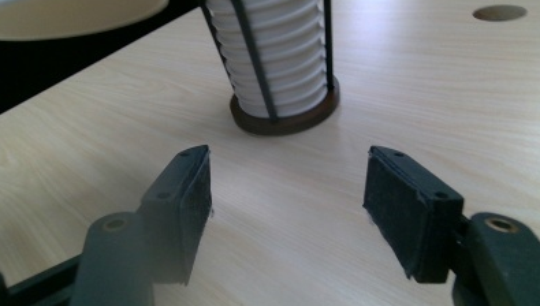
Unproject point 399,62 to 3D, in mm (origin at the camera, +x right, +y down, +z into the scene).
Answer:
(134, -94, 308)

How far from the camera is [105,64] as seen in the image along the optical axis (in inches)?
19.38

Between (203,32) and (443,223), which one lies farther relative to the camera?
(203,32)

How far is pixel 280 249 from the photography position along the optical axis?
180 millimetres

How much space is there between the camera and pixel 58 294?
0.061 meters

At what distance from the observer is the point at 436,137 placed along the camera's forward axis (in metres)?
0.221

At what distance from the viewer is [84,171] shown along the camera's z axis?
0.281 meters

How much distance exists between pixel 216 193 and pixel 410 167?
162 millimetres

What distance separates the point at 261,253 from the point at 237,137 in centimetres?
12.0

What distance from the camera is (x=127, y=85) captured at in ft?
1.339

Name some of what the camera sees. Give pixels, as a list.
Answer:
- black wire holder (265, 93)

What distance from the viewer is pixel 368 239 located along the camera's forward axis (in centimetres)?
17.3

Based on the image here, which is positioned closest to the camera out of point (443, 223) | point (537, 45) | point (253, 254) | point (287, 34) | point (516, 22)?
point (443, 223)

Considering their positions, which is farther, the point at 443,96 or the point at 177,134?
the point at 177,134

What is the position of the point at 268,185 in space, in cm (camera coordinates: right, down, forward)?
(-0.1, 2.4, 22.0)

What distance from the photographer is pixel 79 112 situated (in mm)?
378

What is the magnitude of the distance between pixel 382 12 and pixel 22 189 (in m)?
0.476

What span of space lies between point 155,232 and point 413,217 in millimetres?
65
